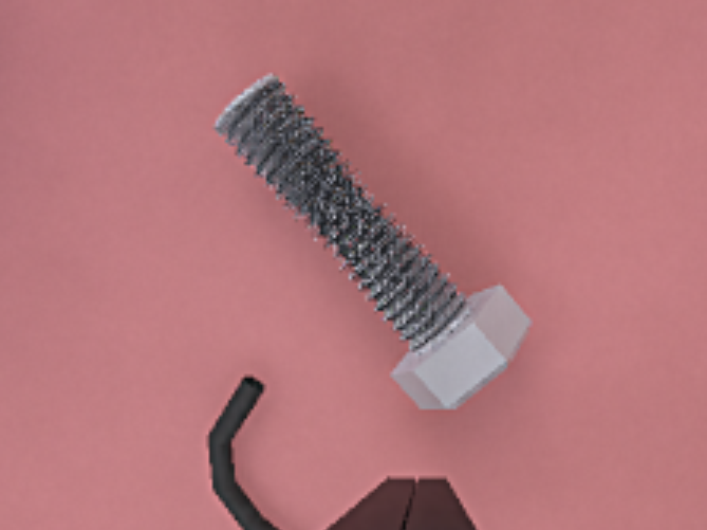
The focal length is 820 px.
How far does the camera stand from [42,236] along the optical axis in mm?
182

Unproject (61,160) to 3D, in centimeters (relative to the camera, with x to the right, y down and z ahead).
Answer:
(-5.8, -2.0, 17.9)

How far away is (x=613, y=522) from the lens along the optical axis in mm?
176

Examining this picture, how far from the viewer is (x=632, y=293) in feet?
0.549

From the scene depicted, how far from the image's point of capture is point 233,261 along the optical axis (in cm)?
17.7

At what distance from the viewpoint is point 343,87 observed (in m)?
0.169

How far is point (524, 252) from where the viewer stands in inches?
6.65

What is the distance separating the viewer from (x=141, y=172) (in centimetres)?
17.7

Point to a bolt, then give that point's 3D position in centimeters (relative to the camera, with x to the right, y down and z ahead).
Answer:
[388,268], at (0.7, 0.1, 15.4)

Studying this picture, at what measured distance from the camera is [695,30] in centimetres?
15.8

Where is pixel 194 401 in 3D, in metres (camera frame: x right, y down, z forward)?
(-0.034, 0.030, 0.184)
